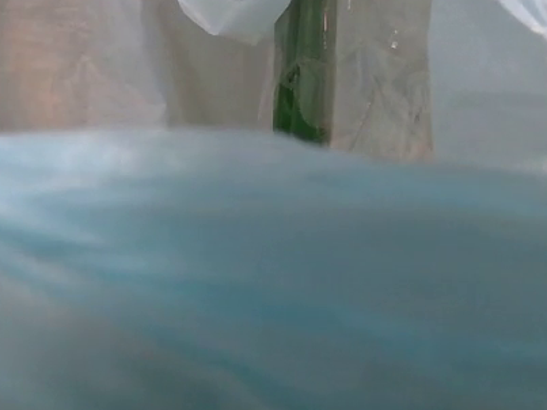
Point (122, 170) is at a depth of 0.188 meters.
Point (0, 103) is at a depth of 0.210 meters.
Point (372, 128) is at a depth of 0.192 meters.
